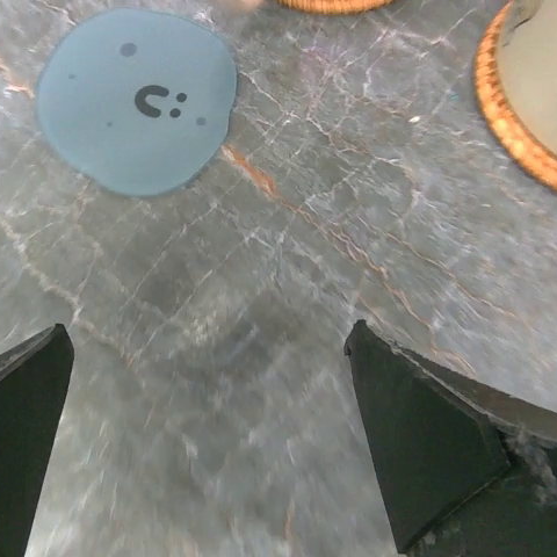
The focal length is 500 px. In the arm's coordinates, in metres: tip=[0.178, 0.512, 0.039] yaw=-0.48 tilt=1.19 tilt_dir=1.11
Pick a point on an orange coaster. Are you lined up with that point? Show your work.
Orange coaster: at (543, 165)
Where the gripper would land if it went straight down: (213, 352)
Gap right in the image ~ 0.121 m
Gap up in the image ~ 0.065 m
Image right, in the arm's axes = (cos(yaw), sin(yaw)) = (cos(-0.48), sin(-0.48)) = (0.887, -0.462)
Image up, in the arm's axes = (-sin(yaw), cos(yaw)) = (0.462, 0.887)
Move = gap right * image right + gap up * image up = 0.121 * (0.887, -0.462) + 0.065 * (0.462, 0.887) = (0.137, 0.002) m
Goal = tip + move = (0.178, 0.512) + (0.137, 0.002) = (0.315, 0.514) m
Distance to move = sqrt(0.137**2 + 0.002**2) = 0.137 m
Lined up (within 0.02 m)? 0.137 >= 0.02, so no
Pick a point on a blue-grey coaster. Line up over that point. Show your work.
Blue-grey coaster: at (136, 89)
Where the gripper would land if it went straight down: (213, 352)
Gap right in the image ~ -0.032 m
Gap up in the image ~ 0.109 m
Image right, in the arm's axes = (cos(yaw), sin(yaw)) = (cos(-0.48), sin(-0.48)) = (0.887, -0.462)
Image up, in the arm's axes = (-sin(yaw), cos(yaw)) = (0.462, 0.887)
Move = gap right * image right + gap up * image up = -0.032 * (0.887, -0.462) + 0.109 * (0.462, 0.887) = (0.022, 0.111) m
Goal = tip + move = (0.178, 0.512) + (0.022, 0.111) = (0.200, 0.623) m
Distance to move = sqrt(0.022**2 + 0.111**2) = 0.113 m
Lined up to begin with (within 0.02 m)? 0.113 >= 0.02, so no
